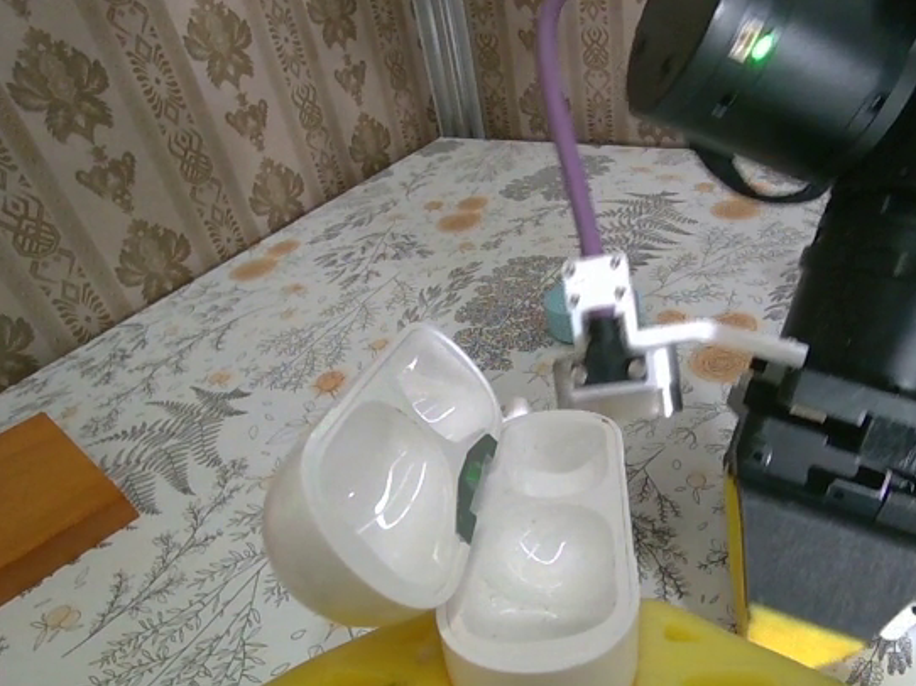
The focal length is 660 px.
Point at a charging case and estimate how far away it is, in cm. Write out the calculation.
Location: (416, 504)
Edges: (340, 399), (633, 684)
Size in the image = √((633 - 340)² + (684 - 399)²) = 409 px
Physical size ≈ 4.4 cm
Depth = focal length × physical size / size in the image = 660 × 4.4 / 409 = 7.1 cm
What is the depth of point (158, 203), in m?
0.54
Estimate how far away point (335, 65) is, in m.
0.67
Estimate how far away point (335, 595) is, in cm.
6.1
